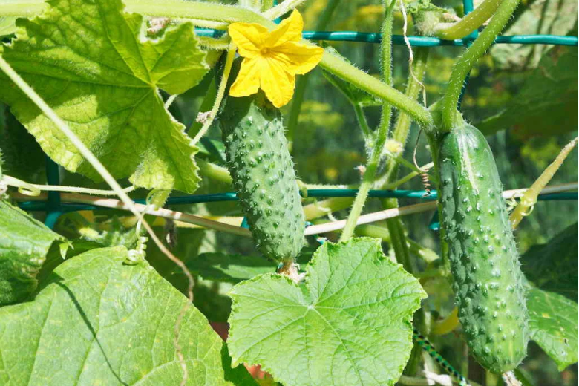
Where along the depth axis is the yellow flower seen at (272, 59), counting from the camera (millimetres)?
439 millimetres
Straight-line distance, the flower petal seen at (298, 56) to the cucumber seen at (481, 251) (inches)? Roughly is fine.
4 inches
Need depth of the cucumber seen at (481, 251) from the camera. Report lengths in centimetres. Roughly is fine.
45 centimetres
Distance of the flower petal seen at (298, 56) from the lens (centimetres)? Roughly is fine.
44 centimetres
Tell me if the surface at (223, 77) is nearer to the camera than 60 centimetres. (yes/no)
yes
